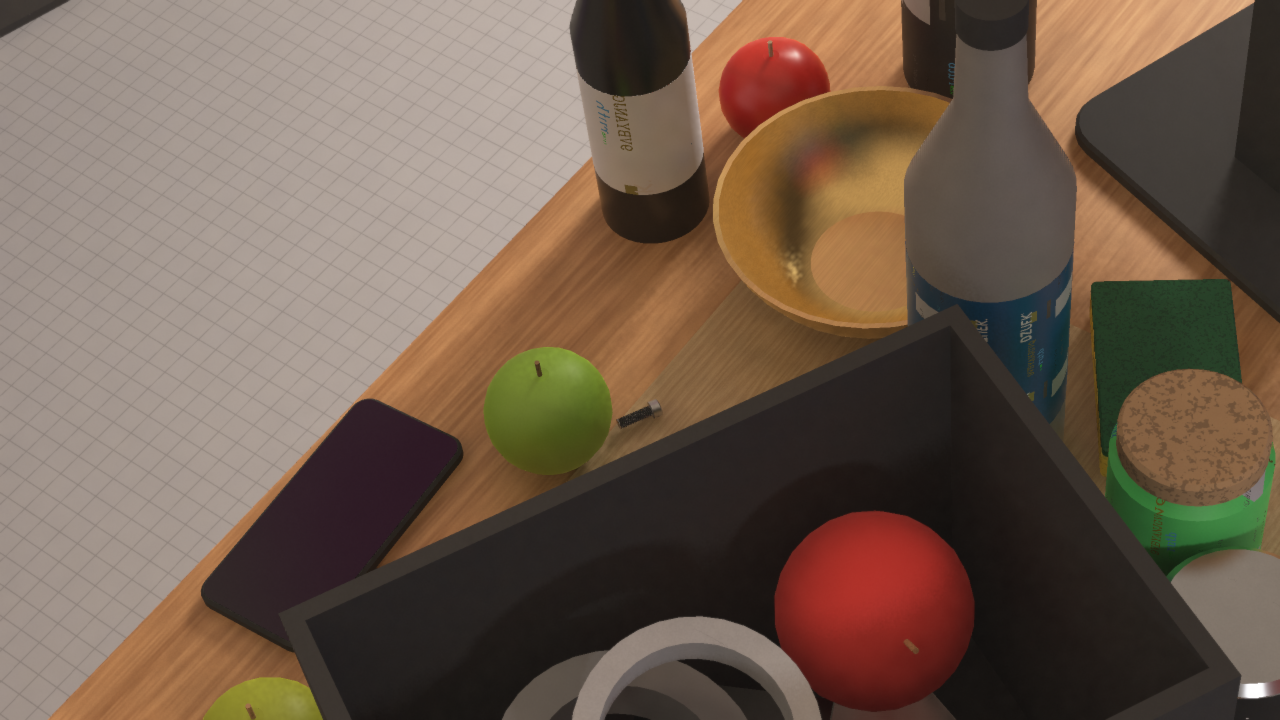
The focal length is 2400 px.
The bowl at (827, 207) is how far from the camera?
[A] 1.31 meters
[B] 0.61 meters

A

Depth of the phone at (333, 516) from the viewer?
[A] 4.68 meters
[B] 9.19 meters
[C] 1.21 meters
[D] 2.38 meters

C

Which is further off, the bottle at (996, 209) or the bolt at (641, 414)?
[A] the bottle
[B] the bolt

B

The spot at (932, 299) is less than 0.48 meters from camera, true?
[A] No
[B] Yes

A

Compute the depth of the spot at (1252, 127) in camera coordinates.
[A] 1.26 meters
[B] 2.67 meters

A

